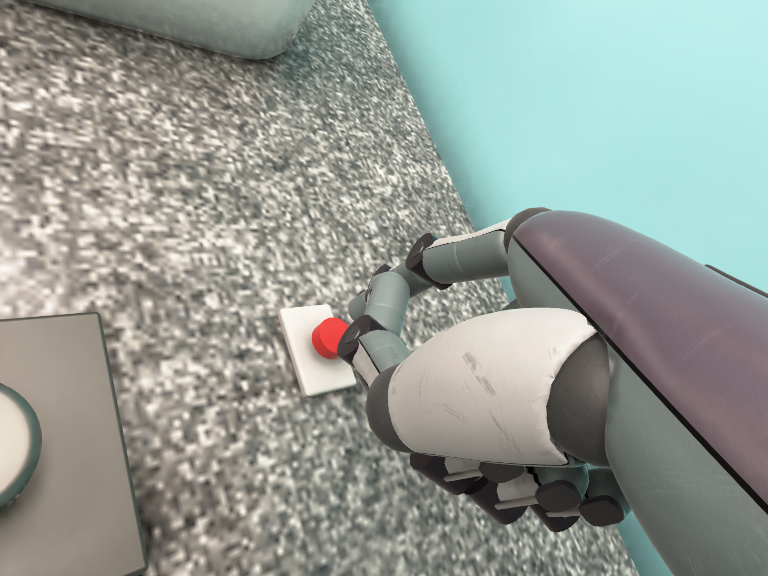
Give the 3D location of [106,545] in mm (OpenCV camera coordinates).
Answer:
(-94, 87, 168)

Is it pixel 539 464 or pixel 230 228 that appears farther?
pixel 230 228

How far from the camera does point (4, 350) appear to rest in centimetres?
17.7

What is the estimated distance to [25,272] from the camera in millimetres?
200

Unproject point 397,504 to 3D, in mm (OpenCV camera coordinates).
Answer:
(7, 109, 251)

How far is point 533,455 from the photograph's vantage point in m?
0.087

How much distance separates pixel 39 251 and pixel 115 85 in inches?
4.45

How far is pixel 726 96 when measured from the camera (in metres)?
0.308

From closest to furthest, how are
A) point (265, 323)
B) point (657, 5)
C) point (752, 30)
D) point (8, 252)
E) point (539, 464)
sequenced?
point (539, 464) < point (8, 252) < point (265, 323) < point (752, 30) < point (657, 5)

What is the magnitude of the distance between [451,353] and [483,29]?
0.422 m

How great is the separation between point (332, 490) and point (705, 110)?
32.0cm

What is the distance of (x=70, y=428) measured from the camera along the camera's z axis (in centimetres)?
17.8

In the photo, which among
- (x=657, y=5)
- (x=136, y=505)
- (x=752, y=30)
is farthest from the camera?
(x=657, y=5)

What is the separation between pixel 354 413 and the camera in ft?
0.857

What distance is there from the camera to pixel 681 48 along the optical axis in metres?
0.325

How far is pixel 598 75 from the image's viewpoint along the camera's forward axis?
0.365 m

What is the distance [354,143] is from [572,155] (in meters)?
0.167

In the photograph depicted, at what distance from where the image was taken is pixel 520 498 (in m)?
0.127

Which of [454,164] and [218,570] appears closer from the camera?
[218,570]

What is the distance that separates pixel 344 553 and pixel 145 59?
28.8 centimetres

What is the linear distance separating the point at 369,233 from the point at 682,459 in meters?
0.285

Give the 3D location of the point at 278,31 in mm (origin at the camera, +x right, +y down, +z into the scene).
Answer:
(-71, -172, 334)

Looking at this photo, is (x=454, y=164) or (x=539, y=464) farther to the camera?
(x=454, y=164)
